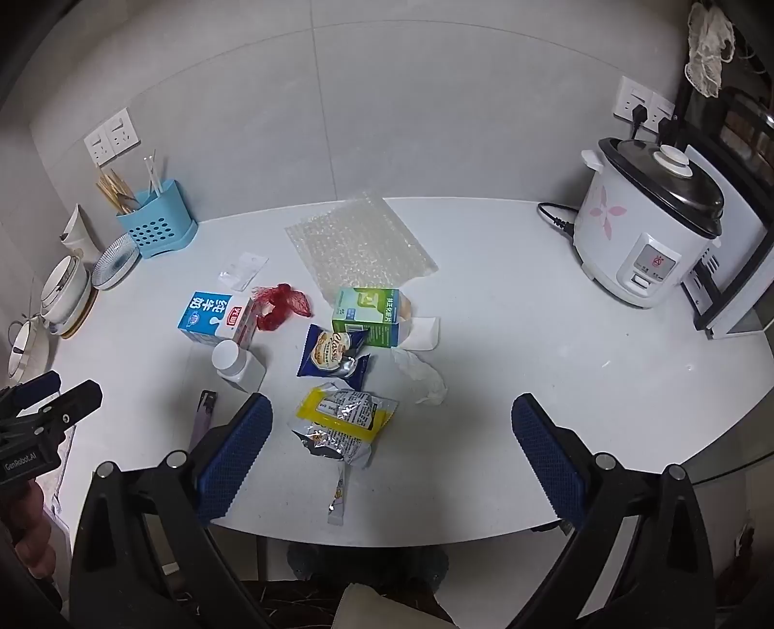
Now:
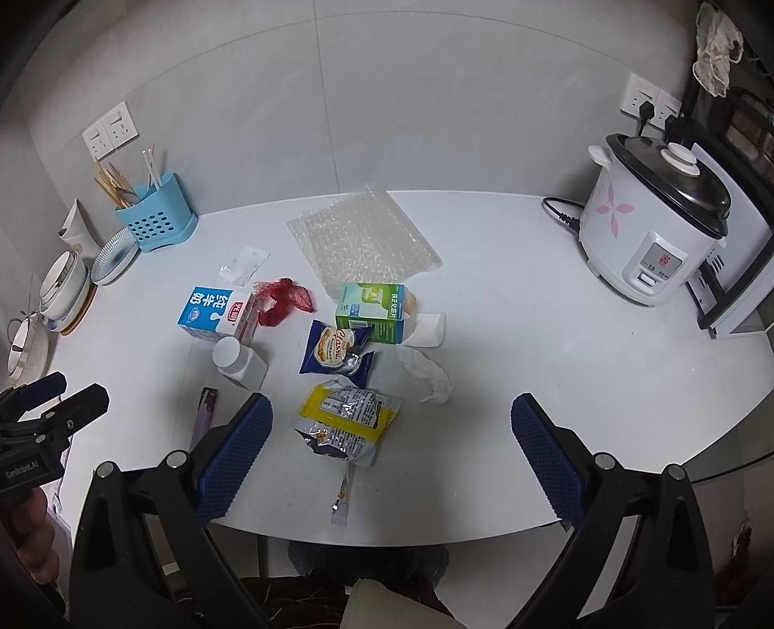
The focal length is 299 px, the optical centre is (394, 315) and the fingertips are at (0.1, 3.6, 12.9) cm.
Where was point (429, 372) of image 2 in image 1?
[424, 375]
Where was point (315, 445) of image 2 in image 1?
[312, 446]
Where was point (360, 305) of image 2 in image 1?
[356, 309]
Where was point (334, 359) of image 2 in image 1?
[331, 362]
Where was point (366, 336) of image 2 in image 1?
[362, 340]
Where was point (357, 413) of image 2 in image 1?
[353, 415]
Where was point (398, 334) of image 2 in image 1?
[393, 337]
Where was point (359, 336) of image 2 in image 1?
[355, 340]
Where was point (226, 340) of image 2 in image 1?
[225, 344]
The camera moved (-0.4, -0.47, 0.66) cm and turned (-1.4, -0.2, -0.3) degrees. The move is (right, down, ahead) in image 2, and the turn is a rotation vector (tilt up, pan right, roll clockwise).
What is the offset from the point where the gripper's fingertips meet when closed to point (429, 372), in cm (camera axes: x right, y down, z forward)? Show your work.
In image 1: (424, 375)
Lens distortion: small
Without the rotation = (424, 375) rotated by (1.4, 0.2, 0.3) degrees = (425, 368)
Disparity in x = 425 - 429 = -4 px, too small to triangulate
Depth by eye ≈ 33.4 cm
Right of the camera ≈ 4.0 cm
Down from the camera ≈ 6.5 cm
Offset = (right, down, depth) - fingertips = (4.0, 6.5, 33.4) - (0.1, 3.6, 12.9) = (3.9, 2.9, 20.5) cm
If I closed now, would that point be between the fingertips? no
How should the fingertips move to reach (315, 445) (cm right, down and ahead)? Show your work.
In image 1: (312, 446)
Lens distortion: small
Without the rotation = (312, 446) rotated by (1.4, 0.2, 0.3) degrees = (313, 437)
Disparity in y = 437 - 445 = -8 px, too small to triangulate
Depth by eye ≈ 27.9 cm
Right of the camera ≈ -8.1 cm
Down from the camera ≈ 13.4 cm
Offset = (right, down, depth) - fingertips = (-8.1, 13.4, 27.9) - (0.1, 3.6, 12.9) = (-8.2, 9.8, 15.0) cm
If I closed now, would that point be between the fingertips? no
